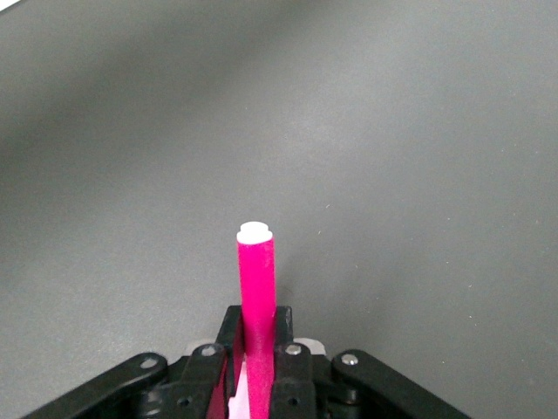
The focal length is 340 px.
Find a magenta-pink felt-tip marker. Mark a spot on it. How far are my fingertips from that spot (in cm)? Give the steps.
Where the fingertips would meet: at (260, 341), depth ≈ 16.4 cm
Magenta-pink felt-tip marker: at (255, 237), depth ≈ 14.0 cm
Ahead = object depth - fingertip depth = 14.0 - 16.4 = -2.4 cm
Right of the fingertips ≈ -0.1 cm
Down from the fingertips ≈ -5.2 cm
Distance = √(ahead² + right² + down²) = √((-2.4)² + (-0.1)² + (-5.2)²) = 5.7 cm
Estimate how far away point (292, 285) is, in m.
0.276
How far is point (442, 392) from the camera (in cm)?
26.8
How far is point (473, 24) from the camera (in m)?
0.445
